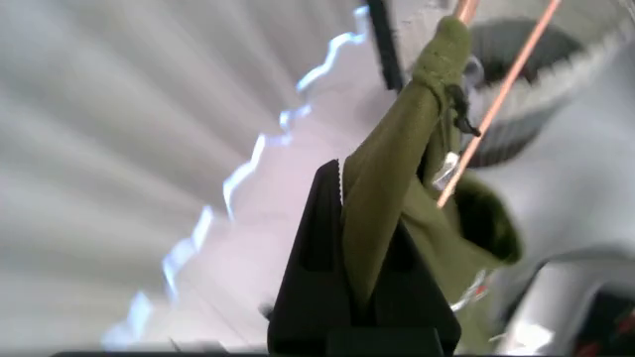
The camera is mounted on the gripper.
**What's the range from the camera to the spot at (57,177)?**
879 mm

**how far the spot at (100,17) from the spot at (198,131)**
454 mm

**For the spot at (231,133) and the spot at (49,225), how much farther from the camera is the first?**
372 mm

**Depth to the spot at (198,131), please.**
1160 mm

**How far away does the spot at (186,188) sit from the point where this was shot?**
1234 mm

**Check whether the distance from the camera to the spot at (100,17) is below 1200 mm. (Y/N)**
Y

